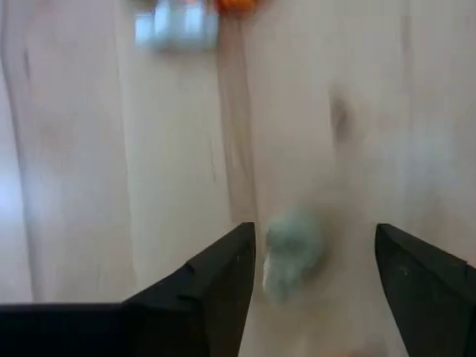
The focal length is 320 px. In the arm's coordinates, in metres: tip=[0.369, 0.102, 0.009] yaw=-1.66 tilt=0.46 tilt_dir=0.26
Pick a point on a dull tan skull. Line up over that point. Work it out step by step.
Dull tan skull: pixel (287, 255)
Going straight down, the gripper lands at: (320, 234)
Offset right in the image ≈ -0.013 m
Offset up in the image ≈ -0.008 m
Image right, in the arm's axes = (cos(yaw), sin(yaw)) = (cos(-1.66), sin(-1.66)) = (-0.089, -0.996)
Image up, in the arm's axes = (-sin(yaw), cos(yaw)) = (0.996, -0.089)
Move = offset right · image right + offset up · image up = -0.013 · (-0.089, -0.996) + (-0.008) · (0.996, -0.089) = (-0.007, 0.014) m
New position = tip + move = (0.369, 0.102) + (-0.007, 0.014) = (0.362, 0.116) m
Length of the move = √((-0.007)² + 0.014²) = 0.016 m
Lined up before the move (within 0.02 m)? 0.016 < 0.02, so yes
